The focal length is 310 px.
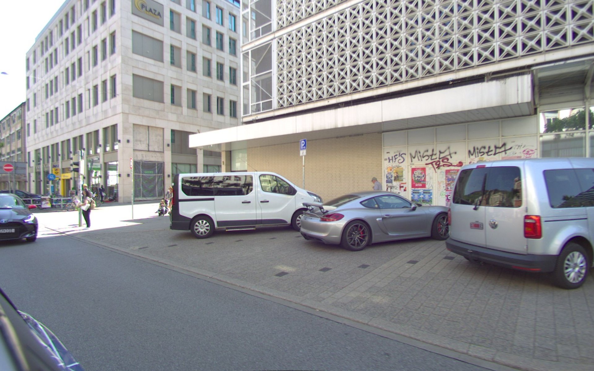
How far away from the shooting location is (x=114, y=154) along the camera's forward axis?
103 ft

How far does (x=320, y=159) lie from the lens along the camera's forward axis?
16.2 meters

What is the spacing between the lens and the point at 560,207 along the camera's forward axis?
4.05 m

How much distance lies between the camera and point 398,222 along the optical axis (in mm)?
7176

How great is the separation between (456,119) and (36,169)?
205ft

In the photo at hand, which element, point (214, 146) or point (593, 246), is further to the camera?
point (214, 146)

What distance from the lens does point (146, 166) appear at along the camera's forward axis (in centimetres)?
3224

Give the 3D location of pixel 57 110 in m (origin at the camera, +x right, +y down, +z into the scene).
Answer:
(-33.92, -10.40, 44.47)

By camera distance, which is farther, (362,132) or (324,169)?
(324,169)

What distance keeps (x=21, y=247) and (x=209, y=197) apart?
530 centimetres

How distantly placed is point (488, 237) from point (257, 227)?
631 cm

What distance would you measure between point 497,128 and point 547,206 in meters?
8.59

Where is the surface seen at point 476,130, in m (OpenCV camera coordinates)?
(6.96, -1.97, 11.68)

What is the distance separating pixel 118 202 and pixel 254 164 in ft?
62.9

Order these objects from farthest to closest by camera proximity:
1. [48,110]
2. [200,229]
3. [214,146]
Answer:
[48,110] → [214,146] → [200,229]

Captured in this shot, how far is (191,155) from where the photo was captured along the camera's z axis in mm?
36437

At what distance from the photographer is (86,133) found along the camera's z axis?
36.4m

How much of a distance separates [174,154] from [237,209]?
28.2 meters

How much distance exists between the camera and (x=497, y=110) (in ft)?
36.9

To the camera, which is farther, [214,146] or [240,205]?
[214,146]

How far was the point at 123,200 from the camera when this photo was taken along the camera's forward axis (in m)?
30.3

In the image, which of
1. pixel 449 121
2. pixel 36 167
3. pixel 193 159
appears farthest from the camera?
pixel 36 167

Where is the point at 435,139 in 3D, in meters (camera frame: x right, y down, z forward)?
(5.85, -1.78, 12.59)
